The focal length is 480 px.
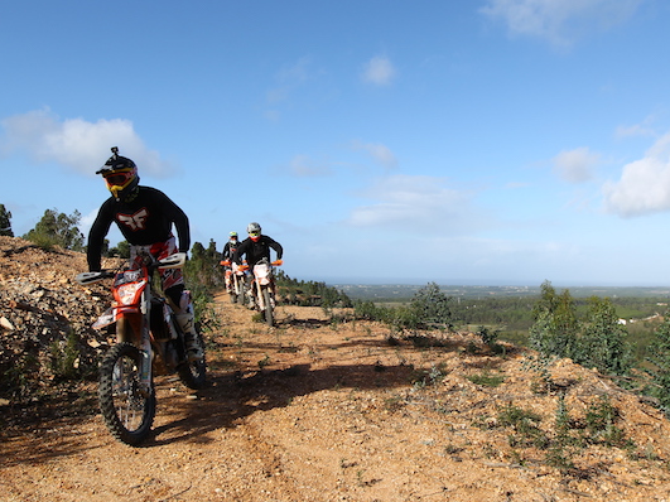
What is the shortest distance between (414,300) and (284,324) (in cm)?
368

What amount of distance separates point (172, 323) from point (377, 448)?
273cm

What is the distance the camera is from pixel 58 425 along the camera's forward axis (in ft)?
17.5

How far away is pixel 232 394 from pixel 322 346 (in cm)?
381

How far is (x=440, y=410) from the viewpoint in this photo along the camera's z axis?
19.6 feet

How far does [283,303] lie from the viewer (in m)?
19.9

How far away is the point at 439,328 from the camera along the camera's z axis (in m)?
13.3

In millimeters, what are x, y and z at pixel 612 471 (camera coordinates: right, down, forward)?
(2464, 1955, 4130)

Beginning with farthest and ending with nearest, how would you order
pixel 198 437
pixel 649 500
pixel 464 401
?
pixel 464 401
pixel 198 437
pixel 649 500

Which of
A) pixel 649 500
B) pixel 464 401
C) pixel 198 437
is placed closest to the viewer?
pixel 649 500

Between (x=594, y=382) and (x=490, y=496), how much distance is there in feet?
13.6

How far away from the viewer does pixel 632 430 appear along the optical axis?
538 cm

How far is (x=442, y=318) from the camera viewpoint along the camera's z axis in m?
13.8

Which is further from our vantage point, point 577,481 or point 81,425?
point 81,425

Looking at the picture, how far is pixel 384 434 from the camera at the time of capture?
5.16 metres

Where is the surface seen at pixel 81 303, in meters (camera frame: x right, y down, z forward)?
(-4.57, 0.96, 9.13)

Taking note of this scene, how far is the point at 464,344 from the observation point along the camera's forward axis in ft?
36.8

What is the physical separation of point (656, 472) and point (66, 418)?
599 centimetres

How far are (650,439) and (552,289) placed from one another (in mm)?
35899

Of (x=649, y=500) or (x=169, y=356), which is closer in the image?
(x=649, y=500)

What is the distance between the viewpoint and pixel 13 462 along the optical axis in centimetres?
442

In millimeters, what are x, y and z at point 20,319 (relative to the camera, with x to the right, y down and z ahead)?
(-4489, 993, 7300)

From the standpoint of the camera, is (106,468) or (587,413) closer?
(106,468)
